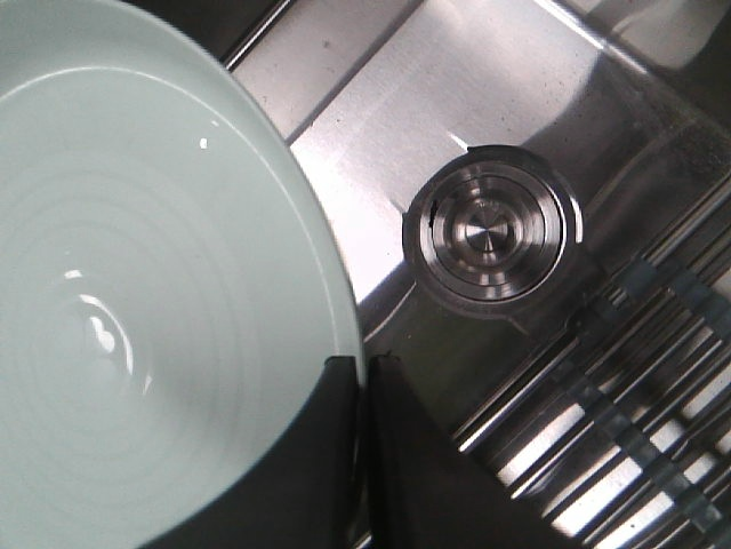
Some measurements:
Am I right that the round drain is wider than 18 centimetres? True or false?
False.

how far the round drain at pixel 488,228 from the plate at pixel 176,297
32.3 centimetres.

